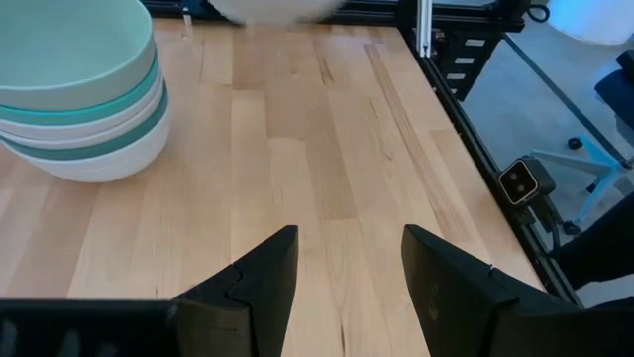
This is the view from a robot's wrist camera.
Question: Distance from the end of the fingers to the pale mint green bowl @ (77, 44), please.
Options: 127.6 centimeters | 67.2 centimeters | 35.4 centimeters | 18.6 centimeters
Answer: 35.4 centimeters

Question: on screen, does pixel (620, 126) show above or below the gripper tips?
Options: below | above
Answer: above

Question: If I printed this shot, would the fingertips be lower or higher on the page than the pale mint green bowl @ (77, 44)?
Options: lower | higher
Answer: lower

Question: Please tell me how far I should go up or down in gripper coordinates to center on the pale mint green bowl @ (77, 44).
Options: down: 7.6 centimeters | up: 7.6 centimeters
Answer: up: 7.6 centimeters

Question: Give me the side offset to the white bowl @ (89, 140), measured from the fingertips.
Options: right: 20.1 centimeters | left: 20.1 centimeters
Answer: left: 20.1 centimeters

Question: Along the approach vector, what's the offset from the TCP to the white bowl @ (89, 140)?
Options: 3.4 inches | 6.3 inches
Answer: 6.3 inches

